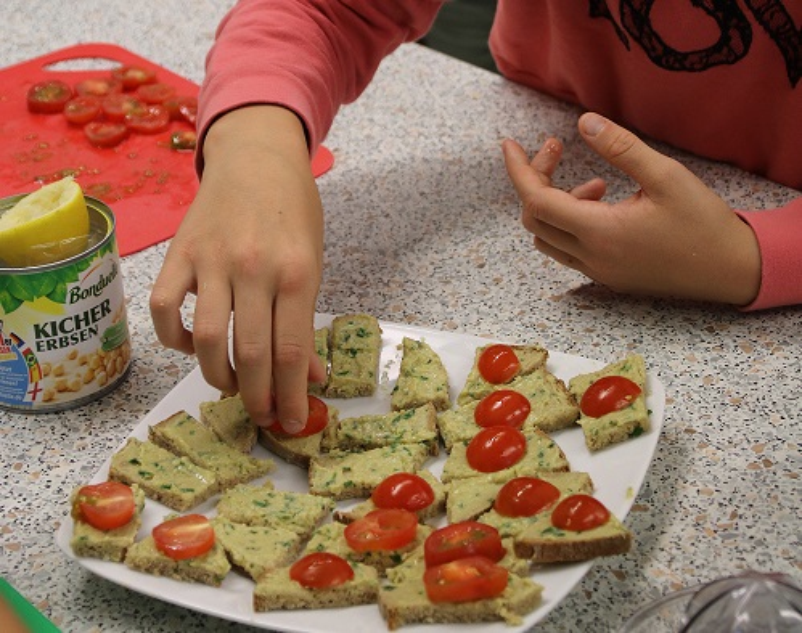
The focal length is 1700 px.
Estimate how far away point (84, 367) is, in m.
0.813
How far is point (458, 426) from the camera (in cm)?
78.7
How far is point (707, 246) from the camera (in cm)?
87.6
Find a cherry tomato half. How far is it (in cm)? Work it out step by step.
Pixel: (465, 580)
Edge pixels: (423, 583), (508, 575)
Size in the image = √((508 − 423)² + (583 − 575)²) = 85 px
True size ≈ 3.4 cm
Depth = focal length × true size / size in the image = 1700 × 3.4 / 85 = 68.0 cm
